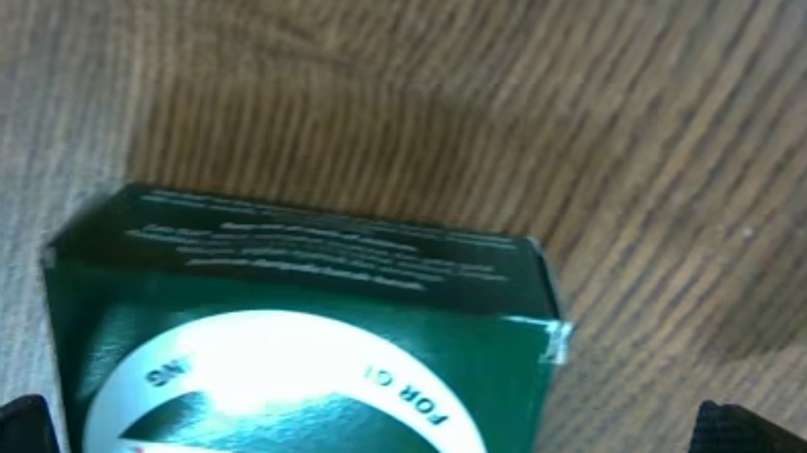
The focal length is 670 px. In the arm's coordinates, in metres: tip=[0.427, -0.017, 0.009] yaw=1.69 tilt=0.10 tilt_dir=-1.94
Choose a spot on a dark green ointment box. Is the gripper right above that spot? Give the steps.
Dark green ointment box: pixel (307, 354)
Spot straight below the gripper: (389, 430)
Gap right in the image ≈ -0.010 m
Gap up in the image ≈ 0.017 m
Image right, in the arm's axes = (cos(yaw), sin(yaw)) = (cos(1.69), sin(1.69)) = (-0.119, 0.993)
Image up, in the arm's axes = (-sin(yaw), cos(yaw)) = (-0.993, -0.119)
Move = gap right · image right + gap up · image up = -0.010 · (-0.119, 0.993) + 0.017 · (-0.993, -0.119) = (-0.016, -0.012) m
Goal = tip + move = (0.427, -0.017) + (-0.016, -0.012) = (0.411, -0.029) m
Distance to move = √((-0.016)² + (-0.012)²) = 0.02000 m
Lined up (within 0.02 m)? 0.02000 ≥ 0.02, so no
